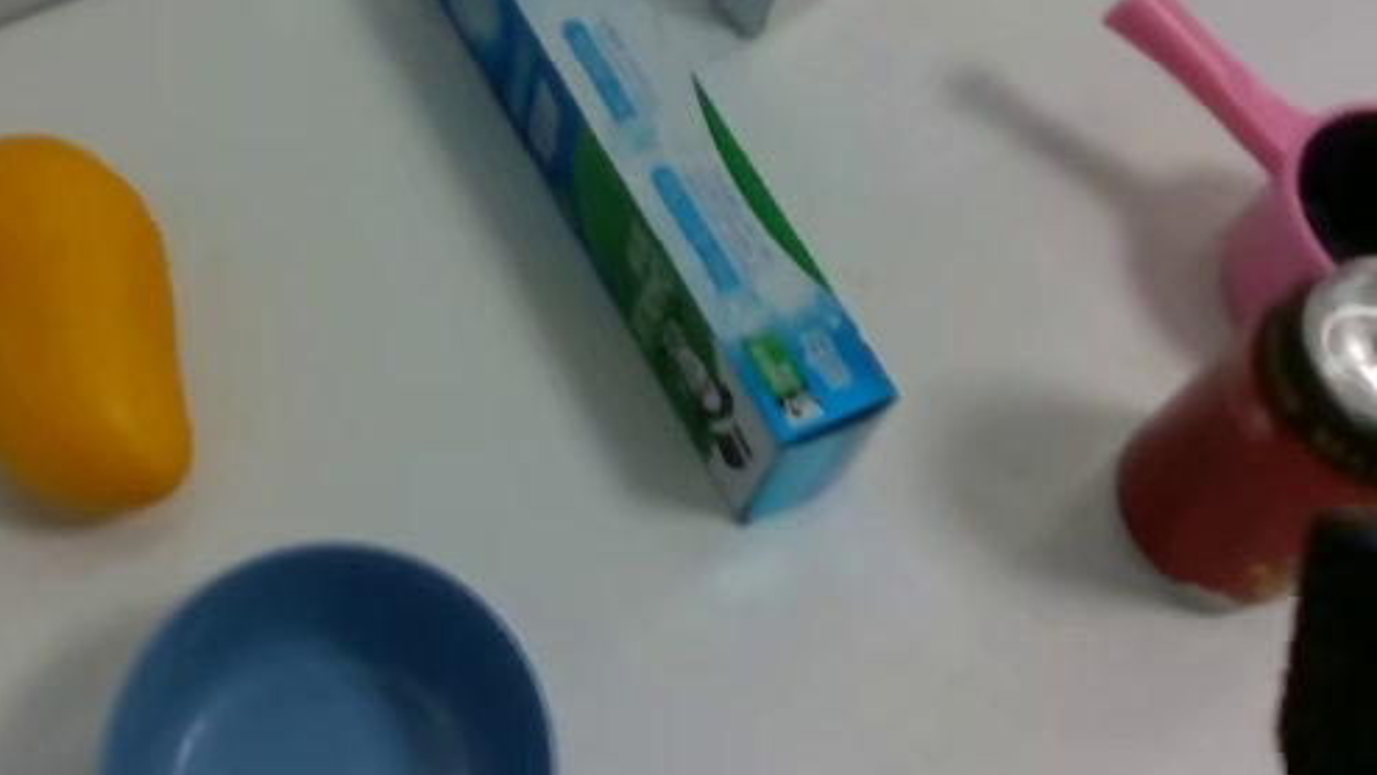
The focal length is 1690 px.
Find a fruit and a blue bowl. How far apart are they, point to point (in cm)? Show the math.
Fruit: at (54, 263), depth ≈ 45.5 cm
Blue bowl: at (333, 709), depth ≈ 45.4 cm
Offset across the image ≈ 14.1 cm
Depth offset = 45.5 - 45.4 = 0.1 cm
Distance = √(offset across the image² + depth offset²) = √(14.1² + 0.1²) = 14.1 cm
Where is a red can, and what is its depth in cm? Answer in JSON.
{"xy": [1261, 444], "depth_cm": 46.8}
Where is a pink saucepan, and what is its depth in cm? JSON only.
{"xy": [1311, 221], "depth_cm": 59.0}
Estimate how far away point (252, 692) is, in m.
0.45
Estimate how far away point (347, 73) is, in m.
0.59
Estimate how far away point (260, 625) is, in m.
0.45
